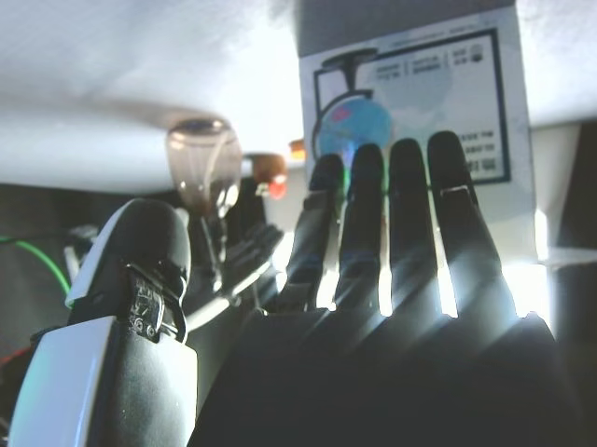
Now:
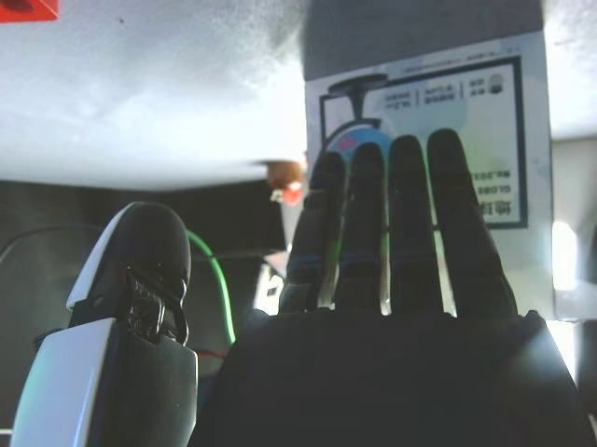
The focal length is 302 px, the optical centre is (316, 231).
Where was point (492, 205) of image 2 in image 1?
[479, 162]
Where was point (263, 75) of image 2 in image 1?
[259, 50]
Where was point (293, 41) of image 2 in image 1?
[289, 14]
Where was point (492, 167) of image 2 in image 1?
[477, 127]
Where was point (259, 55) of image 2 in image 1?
[259, 25]
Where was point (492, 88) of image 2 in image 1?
[473, 56]
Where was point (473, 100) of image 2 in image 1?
[457, 68]
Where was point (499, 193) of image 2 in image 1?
[484, 151]
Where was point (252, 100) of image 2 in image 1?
[245, 79]
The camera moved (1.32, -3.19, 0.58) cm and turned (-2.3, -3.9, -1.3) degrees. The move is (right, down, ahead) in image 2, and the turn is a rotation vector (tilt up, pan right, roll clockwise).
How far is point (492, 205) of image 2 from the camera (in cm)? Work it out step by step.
In image 1: (479, 162)
Lens distortion: small
Without the rotation = (479, 162) rotated by (2.3, 3.9, 1.3) degrees = (510, 150)
Shift in y = 150 - 205 = -55 px
Pixels from centre = 150 - 231 = -81 px
Depth = (focal length × move down - pixels from centre × move ahead) / shift = (302 × (-3.19) - (-81) × 0.58) / (-55) = (-963.38 - (-46.98)) / (-55) = -916.4 / (-55) = 16.7 cm
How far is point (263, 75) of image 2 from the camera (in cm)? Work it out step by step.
In image 1: (259, 50)
Lens distortion: small
Without the rotation = (259, 50) rotated by (2.3, 3.9, 1.3) degrees = (283, 34)
Shift in y = 34 - 75 = -41 px
Pixels from centre = 34 - 231 = -197 px
Depth = (focal length × move down - pixels from centre × move ahead) / shift = (302 × (-3.19) - (-197) × 0.58) / (-41) = (-963.38 - (-114.26)) / (-41) = -849.12 / (-41) = 20.7 cm
